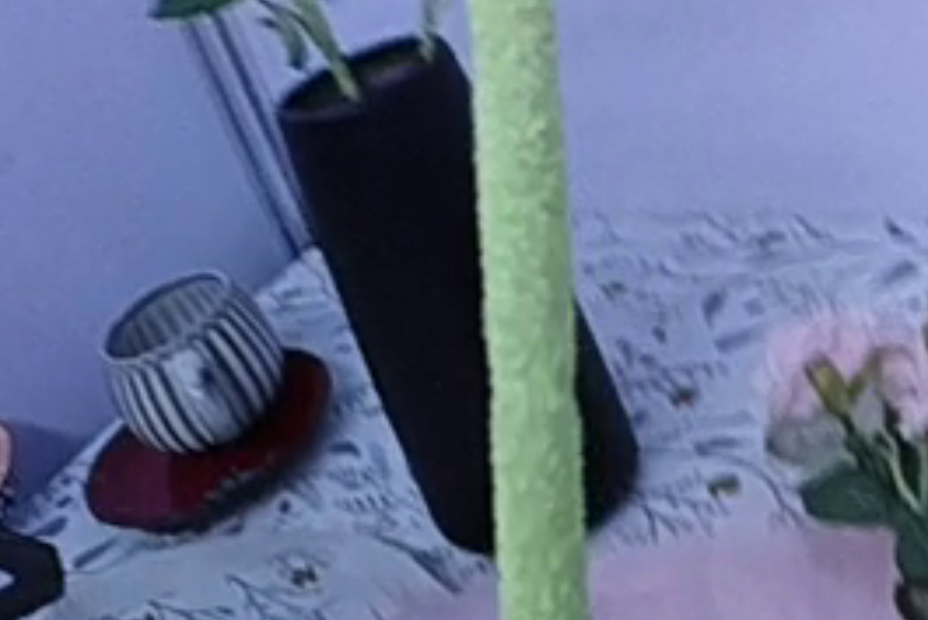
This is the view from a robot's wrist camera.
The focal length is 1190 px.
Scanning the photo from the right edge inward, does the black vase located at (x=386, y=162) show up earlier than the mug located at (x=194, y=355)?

yes

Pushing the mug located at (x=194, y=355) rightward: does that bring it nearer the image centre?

yes

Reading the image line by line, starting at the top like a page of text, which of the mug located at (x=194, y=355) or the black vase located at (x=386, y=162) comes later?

the mug

